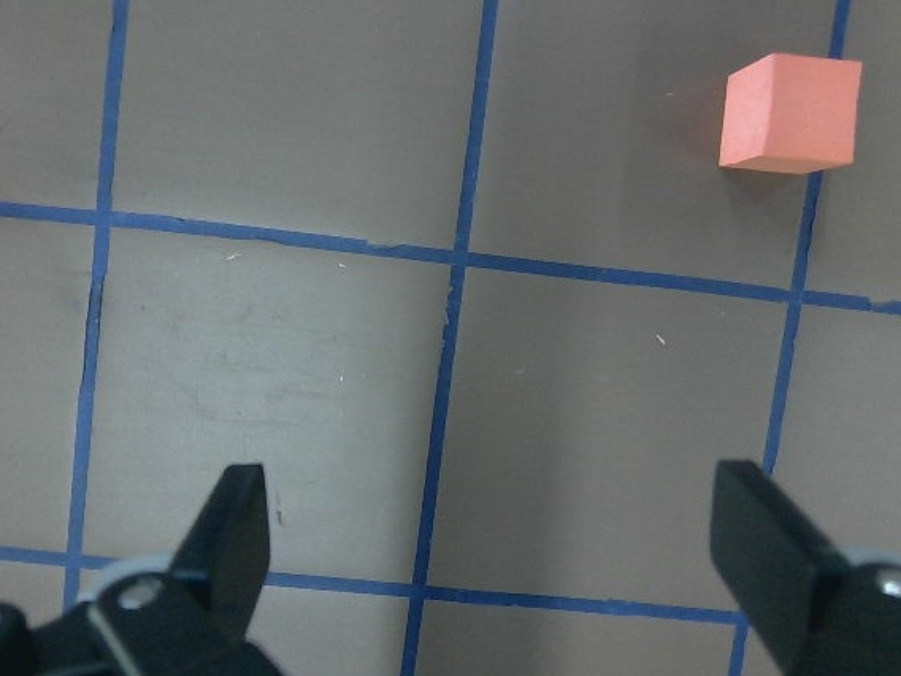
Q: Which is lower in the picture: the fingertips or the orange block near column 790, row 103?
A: the fingertips
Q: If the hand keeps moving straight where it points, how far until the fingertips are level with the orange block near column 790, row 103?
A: 32 cm
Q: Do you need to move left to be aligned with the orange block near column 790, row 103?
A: no
